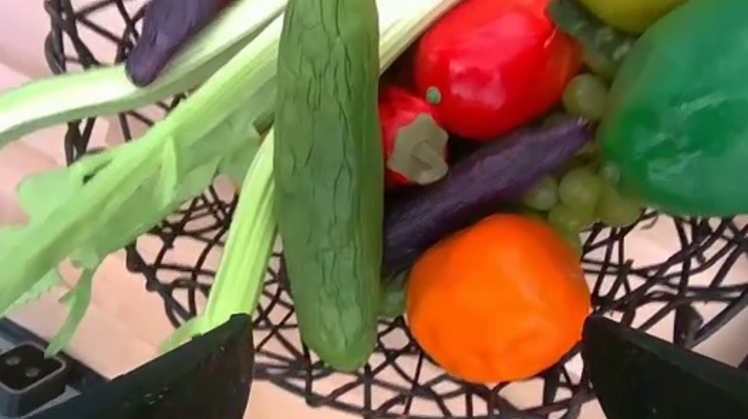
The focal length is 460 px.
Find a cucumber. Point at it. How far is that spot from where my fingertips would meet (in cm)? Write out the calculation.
Where the fingertips would meet: pixel (427, 332), depth ≈ 10.9 cm
Cucumber: pixel (329, 181), depth ≈ 16.0 cm
Ahead = object depth − fingertip depth = 16.0 − 10.9 = 5.1 cm
Right of the fingertips ≈ -2.9 cm
Down from the fingertips ≈ -4.4 cm
Total distance = √(ahead² + right² + down²) = √(5.1² + (-2.9)² + (-4.4)²) = 7.3 cm
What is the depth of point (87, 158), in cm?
16.3
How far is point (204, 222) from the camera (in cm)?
32.2
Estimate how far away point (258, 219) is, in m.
0.184
